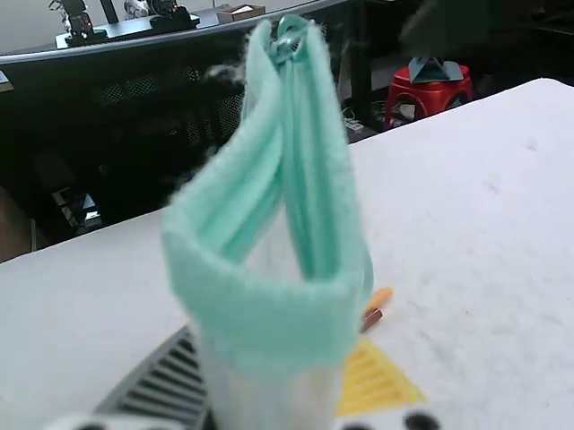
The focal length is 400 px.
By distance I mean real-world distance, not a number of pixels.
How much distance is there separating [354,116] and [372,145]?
190.1cm

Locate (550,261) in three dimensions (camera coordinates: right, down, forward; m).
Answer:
(0.230, 0.038, 0.355)

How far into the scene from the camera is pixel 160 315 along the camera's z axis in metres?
0.366

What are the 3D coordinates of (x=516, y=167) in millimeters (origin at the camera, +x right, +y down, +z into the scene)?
(270, -59, 479)

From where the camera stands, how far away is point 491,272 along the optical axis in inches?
13.91

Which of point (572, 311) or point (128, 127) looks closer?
point (572, 311)

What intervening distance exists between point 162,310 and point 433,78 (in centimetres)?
171.8

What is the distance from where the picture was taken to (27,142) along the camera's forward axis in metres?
1.446

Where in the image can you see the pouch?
(278, 224)

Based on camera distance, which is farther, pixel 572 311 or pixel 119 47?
pixel 119 47

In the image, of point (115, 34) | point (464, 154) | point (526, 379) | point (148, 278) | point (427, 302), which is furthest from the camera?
point (115, 34)

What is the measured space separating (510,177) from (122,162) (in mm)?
527

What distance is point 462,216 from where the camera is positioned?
420 millimetres

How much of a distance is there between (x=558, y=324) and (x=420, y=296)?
0.100m

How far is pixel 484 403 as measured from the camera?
26.4 centimetres

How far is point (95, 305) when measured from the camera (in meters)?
0.389

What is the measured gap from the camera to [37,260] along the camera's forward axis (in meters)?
0.462

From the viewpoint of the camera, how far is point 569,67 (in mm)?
1256
